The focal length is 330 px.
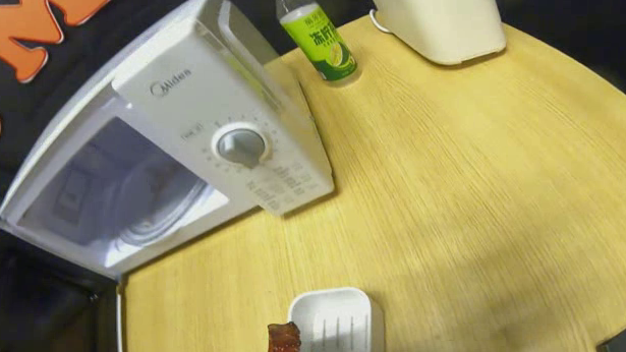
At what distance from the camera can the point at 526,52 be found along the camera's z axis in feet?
1.157

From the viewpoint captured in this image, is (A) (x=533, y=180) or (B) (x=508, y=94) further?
(B) (x=508, y=94)

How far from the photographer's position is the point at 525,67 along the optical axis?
340 mm

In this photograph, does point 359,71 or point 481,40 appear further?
point 359,71

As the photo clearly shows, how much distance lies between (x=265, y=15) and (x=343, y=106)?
0.349 metres

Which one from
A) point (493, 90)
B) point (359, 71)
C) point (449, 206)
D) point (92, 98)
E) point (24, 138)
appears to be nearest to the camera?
point (92, 98)

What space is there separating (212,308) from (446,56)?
0.459 m

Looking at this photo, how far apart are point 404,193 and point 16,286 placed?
534 millimetres

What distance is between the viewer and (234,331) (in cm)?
30.8

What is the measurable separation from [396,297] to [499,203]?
13.7 cm

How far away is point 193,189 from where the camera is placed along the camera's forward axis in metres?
0.410

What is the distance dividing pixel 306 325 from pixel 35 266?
40.7cm

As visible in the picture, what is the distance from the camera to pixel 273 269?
338 millimetres

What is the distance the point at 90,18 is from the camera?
48.9cm

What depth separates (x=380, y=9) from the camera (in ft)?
1.493

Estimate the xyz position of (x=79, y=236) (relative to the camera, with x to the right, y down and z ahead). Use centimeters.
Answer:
(-35.8, 9.2, 40.1)

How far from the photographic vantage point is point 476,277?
238mm

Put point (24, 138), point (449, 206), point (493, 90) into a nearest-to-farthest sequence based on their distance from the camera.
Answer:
point (449, 206), point (493, 90), point (24, 138)

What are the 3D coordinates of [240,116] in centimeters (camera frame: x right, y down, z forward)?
(-5.6, -5.5, 25.4)

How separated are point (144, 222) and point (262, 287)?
22.7 cm

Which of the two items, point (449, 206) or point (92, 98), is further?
point (449, 206)

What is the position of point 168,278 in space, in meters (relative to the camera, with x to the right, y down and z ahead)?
(-0.203, 0.159, 0.404)

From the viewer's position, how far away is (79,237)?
15.77 inches
